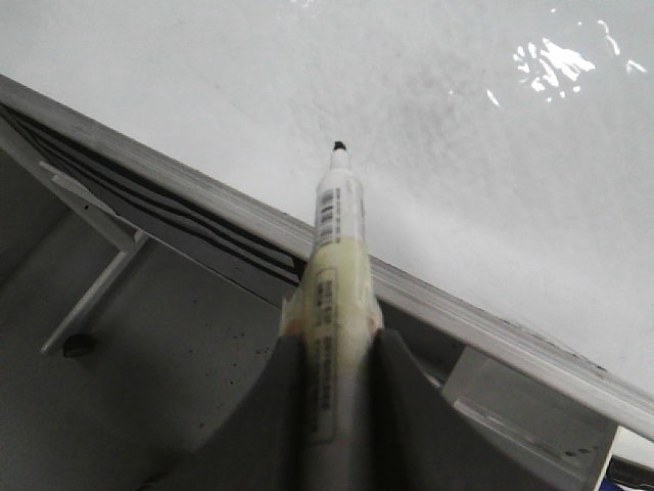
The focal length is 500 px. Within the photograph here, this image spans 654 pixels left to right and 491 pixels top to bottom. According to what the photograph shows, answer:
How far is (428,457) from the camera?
68 mm

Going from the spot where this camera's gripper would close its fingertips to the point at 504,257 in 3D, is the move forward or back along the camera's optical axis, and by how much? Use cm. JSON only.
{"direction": "forward", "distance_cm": 11.0}

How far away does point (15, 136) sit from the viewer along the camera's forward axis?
2.405 feet

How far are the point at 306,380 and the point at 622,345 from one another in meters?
0.17

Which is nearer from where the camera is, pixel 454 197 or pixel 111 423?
pixel 454 197

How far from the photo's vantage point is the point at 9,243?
48.82 inches

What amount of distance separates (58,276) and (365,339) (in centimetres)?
134.4

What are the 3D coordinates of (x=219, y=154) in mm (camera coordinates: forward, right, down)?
(284, -64, -45)

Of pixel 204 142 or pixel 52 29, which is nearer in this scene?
pixel 204 142

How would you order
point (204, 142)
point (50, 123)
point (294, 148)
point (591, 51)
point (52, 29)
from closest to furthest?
point (591, 51) → point (294, 148) → point (204, 142) → point (52, 29) → point (50, 123)

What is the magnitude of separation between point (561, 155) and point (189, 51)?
0.19m

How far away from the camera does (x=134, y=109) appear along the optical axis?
0.30 metres

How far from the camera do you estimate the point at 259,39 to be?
247mm

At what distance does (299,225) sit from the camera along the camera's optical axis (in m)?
0.27

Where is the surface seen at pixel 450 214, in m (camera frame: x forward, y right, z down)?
(0.232, 0.055, -0.009)

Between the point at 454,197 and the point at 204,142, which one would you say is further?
the point at 204,142

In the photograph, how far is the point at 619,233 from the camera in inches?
7.93

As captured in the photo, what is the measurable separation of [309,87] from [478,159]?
0.289 ft

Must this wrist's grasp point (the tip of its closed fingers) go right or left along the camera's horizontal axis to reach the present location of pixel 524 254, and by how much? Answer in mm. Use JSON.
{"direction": "right", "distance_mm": 85}

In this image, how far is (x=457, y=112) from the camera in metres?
0.21

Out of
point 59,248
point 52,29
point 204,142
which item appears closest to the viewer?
point 204,142

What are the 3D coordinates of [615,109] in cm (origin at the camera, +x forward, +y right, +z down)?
(18.8, 10.6, -4.6)

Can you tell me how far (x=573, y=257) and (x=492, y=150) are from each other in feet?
0.19

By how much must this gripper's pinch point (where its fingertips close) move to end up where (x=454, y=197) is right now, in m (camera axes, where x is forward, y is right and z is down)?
(0.111, 0.055, -0.048)

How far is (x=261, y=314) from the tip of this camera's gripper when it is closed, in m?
1.06

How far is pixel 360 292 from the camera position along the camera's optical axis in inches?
4.65

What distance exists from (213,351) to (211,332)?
0.04m
